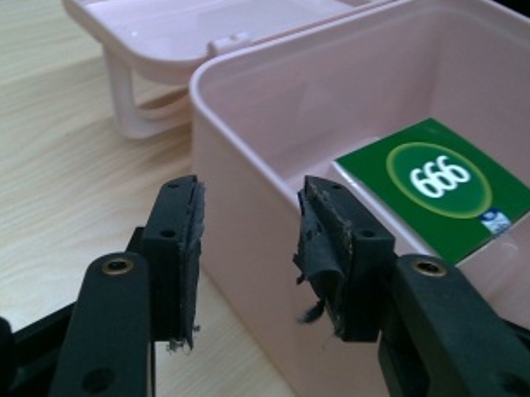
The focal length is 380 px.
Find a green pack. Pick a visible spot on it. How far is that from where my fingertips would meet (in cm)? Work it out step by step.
Where the fingertips would meet: at (252, 214), depth ~ 11.4 cm
Green pack: at (452, 193), depth ~ 19.1 cm
Ahead = object depth - fingertip depth = 19.1 - 11.4 = 7.7 cm
Right of the fingertips ~ 10.9 cm
Down from the fingertips ~ -0.5 cm
Total distance = sqrt(ahead**2 + right**2 + down**2) = sqrt(7.7**2 + 10.9**2 + (-0.5)**2) = 13.4 cm
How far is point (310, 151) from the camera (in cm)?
27.5
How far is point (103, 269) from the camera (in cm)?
7.0
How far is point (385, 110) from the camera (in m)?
0.29
